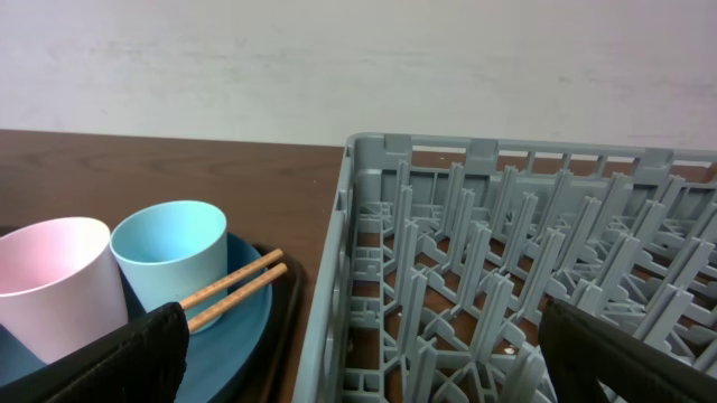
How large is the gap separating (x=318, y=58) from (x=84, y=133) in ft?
1.42

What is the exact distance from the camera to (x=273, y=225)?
1.352ft

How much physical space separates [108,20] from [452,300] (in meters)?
0.61

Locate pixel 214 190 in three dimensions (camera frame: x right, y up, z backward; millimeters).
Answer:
(-183, 12, -471)

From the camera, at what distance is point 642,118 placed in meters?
0.54

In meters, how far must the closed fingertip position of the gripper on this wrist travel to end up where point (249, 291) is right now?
0.17

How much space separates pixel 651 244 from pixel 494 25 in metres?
0.33

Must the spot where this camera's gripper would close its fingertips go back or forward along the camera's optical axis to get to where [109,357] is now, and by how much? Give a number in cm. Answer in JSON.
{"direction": "back", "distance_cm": 2.8}

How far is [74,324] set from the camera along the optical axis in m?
0.23

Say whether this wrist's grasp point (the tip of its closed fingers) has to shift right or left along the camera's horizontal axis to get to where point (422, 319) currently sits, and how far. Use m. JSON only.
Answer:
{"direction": "right", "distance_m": 0.053}

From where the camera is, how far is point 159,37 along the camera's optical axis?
539 millimetres

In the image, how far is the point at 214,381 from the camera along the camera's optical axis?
24.8 centimetres

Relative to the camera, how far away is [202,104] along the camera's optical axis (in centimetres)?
58.7

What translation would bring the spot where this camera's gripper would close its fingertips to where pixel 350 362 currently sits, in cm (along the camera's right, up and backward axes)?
(-0.4, -8.3, -16.8)

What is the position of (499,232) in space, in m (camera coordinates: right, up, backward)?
(0.156, -0.035, -0.393)

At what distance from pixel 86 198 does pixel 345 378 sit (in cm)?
40.4

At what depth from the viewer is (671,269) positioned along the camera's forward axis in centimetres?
28.0

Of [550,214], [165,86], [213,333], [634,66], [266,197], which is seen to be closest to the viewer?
[213,333]

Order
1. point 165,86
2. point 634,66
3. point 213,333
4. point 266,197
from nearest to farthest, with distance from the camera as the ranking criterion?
point 213,333 → point 266,197 → point 634,66 → point 165,86

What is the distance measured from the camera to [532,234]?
1.271 feet

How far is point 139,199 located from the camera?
1.473 feet

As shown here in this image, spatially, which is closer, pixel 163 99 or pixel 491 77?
pixel 491 77

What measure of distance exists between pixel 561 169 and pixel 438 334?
22.6 cm

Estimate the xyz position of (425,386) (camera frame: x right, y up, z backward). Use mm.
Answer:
(37, -98, -190)

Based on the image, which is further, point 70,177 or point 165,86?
point 165,86

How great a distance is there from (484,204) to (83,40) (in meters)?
0.63
